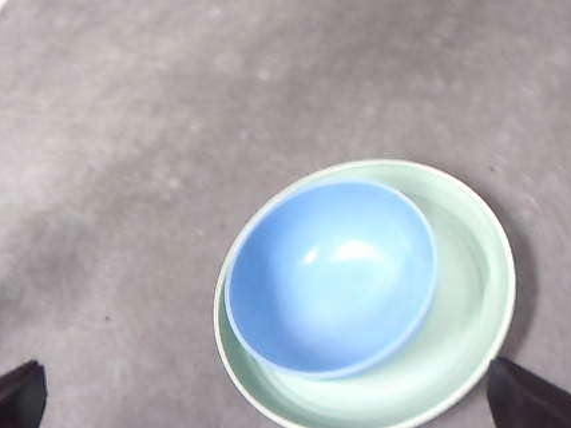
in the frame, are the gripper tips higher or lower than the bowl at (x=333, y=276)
lower
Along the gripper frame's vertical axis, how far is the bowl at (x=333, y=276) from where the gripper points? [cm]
11.3 centimetres down
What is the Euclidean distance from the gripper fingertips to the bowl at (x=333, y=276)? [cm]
31.2 centimetres
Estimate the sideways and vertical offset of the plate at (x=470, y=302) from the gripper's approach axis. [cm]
12.8 centimetres to the right / 10.7 centimetres down
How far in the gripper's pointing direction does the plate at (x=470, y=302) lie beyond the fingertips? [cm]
23.5 centimetres
